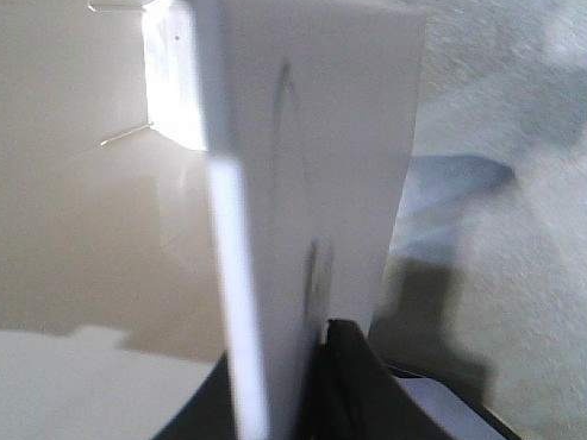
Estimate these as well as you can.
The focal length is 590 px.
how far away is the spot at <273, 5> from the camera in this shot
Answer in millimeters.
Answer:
85 millimeters
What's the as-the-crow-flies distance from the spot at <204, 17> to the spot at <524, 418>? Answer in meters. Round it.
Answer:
0.79 meters
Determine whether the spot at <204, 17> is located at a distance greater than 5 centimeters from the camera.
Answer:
yes
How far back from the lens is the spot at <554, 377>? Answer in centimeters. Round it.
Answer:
72 centimeters
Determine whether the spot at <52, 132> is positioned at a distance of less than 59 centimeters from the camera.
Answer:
yes
